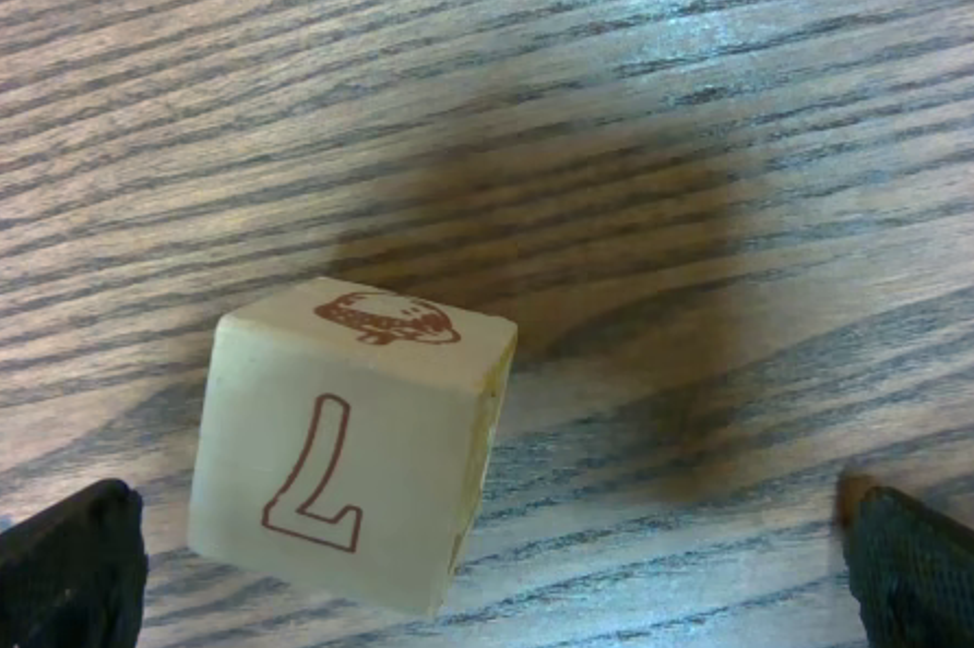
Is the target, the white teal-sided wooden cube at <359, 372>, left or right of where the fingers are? Left, that's it.
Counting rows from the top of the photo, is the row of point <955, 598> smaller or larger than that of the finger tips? The row number is larger for point <955, 598>.
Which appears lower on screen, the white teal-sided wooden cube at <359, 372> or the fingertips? In the photo, the fingertips appear lower than the white teal-sided wooden cube at <359, 372>.
